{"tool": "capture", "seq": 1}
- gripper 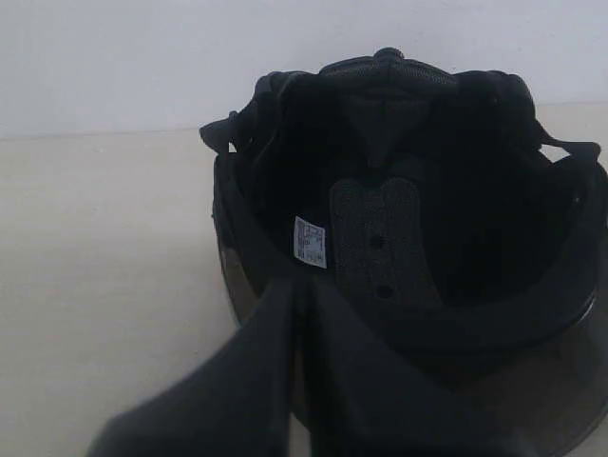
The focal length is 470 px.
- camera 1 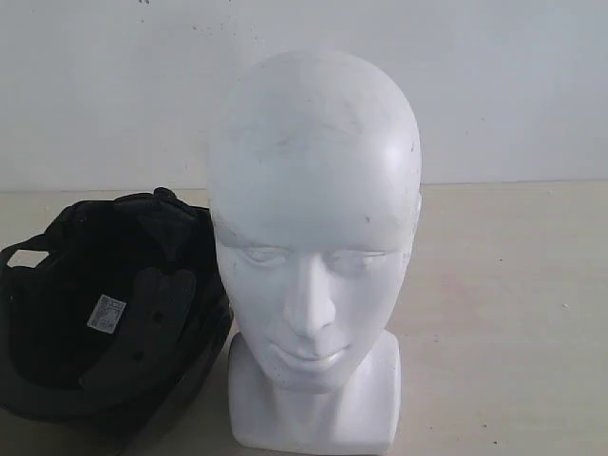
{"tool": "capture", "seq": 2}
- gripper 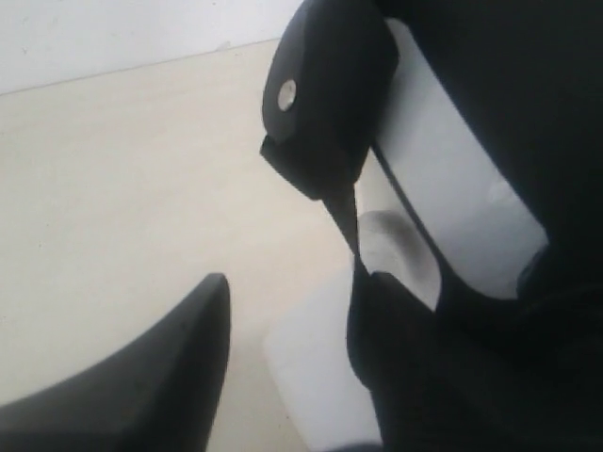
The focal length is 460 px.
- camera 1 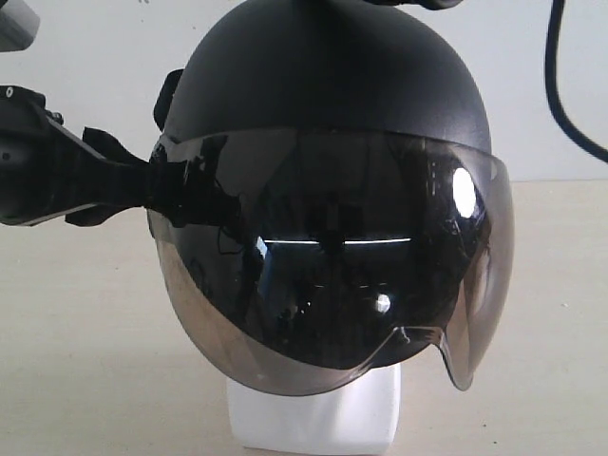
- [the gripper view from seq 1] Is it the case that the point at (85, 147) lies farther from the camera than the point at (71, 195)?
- Yep.
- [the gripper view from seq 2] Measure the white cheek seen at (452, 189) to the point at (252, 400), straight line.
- 31.9 centimeters.
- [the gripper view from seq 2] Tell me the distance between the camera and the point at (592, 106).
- 7.5 centimeters.
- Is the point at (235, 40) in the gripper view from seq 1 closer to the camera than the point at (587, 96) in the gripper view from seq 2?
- Nope.
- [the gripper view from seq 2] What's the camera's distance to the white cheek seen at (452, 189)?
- 9.4 centimeters.
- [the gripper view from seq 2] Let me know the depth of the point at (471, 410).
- 5.9 centimeters.
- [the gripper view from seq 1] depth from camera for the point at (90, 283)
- 39.8 centimeters.
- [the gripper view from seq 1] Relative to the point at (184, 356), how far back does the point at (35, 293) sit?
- 5.6 centimeters.
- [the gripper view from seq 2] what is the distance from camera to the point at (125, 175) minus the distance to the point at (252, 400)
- 10.7 centimeters.
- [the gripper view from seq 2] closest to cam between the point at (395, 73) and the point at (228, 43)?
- The point at (395, 73).
